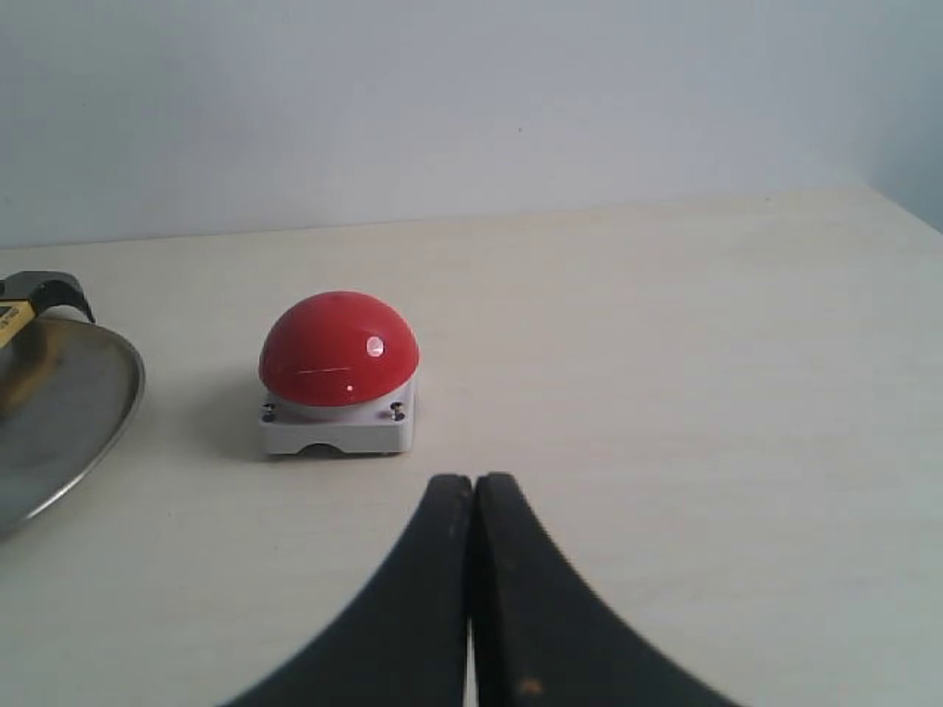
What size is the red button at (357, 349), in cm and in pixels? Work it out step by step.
True size: about 8.4 cm
Edge pixels: (264, 349), (417, 349)
Size in the image = 417 - 264 = 153 px
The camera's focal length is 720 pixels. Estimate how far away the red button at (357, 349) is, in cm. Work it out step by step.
Distance = focal length * true size / size in the image = 720 * 8.4 / 153 = 39.5 cm
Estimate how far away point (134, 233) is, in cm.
67.3
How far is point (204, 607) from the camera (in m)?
0.33
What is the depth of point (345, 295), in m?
0.41
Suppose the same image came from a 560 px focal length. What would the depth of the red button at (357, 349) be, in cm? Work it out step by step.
Distance = focal length * true size / size in the image = 560 * 8.4 / 153 = 30.7 cm
